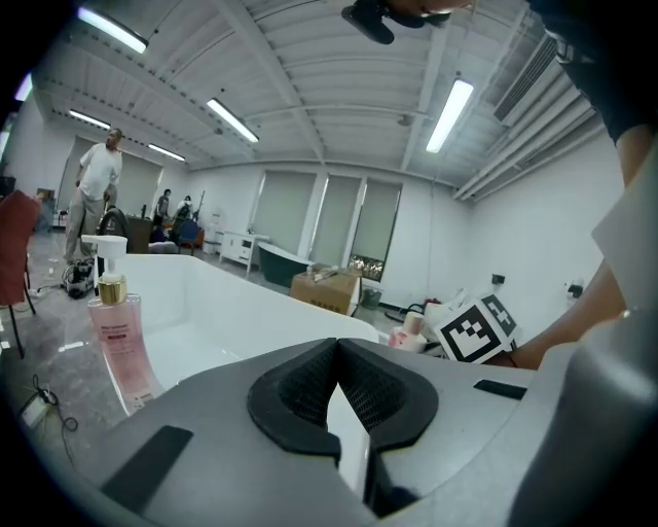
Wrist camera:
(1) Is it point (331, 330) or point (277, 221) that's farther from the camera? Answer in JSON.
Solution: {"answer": "point (277, 221)"}
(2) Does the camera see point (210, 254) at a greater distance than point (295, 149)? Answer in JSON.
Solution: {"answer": true}
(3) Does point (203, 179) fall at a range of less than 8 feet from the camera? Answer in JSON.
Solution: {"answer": false}
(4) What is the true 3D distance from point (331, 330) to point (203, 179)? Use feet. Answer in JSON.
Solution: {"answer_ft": 20.5}
